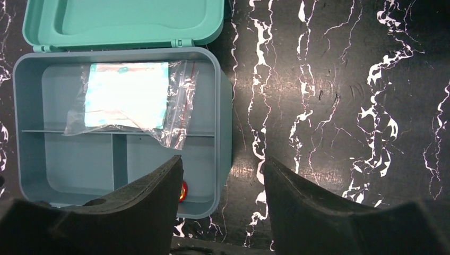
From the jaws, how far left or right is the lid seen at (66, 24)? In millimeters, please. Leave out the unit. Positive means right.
-178
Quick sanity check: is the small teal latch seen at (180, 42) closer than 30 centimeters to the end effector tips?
Yes
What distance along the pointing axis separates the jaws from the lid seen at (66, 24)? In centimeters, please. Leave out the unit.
18.2
